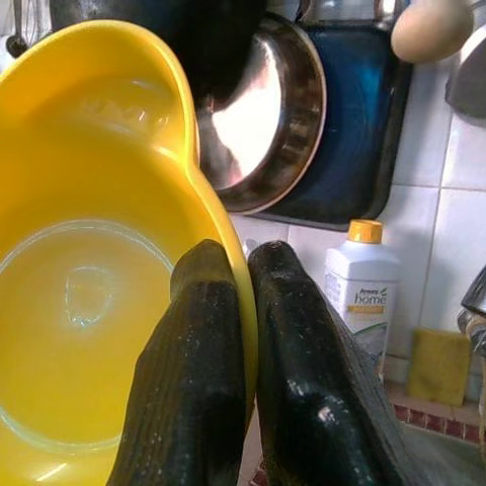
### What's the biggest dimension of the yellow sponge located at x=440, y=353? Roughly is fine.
roughly 9 centimeters

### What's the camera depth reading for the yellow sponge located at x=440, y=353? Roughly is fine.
roughly 52 centimeters

